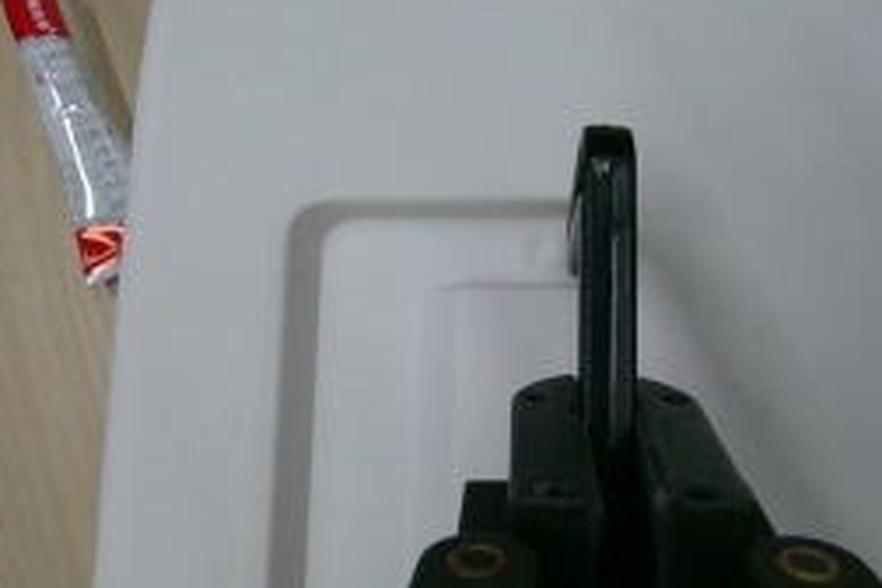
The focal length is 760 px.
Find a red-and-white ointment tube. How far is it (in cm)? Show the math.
Location: (92, 148)
Edge pixels: (42, 125), (103, 107)
Span in the image = sqrt((103 - 42)^2 + (125 - 107)^2) = 64 px
Real span ≈ 2.2 cm
Depth = focal length * real span / span in the image = 760 * 2.2 / 64 = 26.1 cm
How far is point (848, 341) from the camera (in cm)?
16.4
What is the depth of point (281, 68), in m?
0.18
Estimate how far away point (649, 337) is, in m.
0.17
